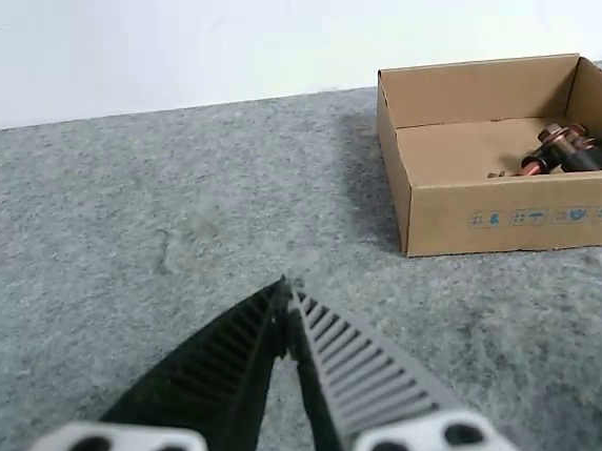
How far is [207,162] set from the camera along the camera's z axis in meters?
0.377

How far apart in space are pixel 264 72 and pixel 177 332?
27.1cm

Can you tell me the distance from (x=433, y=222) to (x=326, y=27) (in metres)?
0.237

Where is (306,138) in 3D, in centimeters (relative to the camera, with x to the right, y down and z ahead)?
(0.5, -7.2, 39.0)

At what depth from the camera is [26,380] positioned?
24.1cm

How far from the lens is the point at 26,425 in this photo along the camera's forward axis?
0.730ft

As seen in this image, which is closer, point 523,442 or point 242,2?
point 523,442

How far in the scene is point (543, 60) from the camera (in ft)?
1.129

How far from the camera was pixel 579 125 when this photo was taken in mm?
329

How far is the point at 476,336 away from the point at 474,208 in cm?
6.6

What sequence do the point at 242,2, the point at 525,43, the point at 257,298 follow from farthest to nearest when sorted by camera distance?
1. the point at 525,43
2. the point at 242,2
3. the point at 257,298

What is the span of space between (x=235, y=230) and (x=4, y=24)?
276mm

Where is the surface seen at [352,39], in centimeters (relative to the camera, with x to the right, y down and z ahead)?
(4.6, -16.6, 42.1)

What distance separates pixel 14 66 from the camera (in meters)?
0.418

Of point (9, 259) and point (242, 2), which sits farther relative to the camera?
point (242, 2)

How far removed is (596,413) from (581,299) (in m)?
0.063

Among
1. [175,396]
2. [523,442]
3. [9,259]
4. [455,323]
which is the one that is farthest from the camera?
[9,259]

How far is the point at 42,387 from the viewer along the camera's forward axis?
0.237 meters

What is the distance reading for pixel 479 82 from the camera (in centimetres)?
35.5

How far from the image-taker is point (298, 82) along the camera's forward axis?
1.455ft

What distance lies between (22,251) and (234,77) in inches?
9.01

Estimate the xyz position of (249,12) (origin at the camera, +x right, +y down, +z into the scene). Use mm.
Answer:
(-43, -180, 400)

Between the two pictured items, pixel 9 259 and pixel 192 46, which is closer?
pixel 9 259
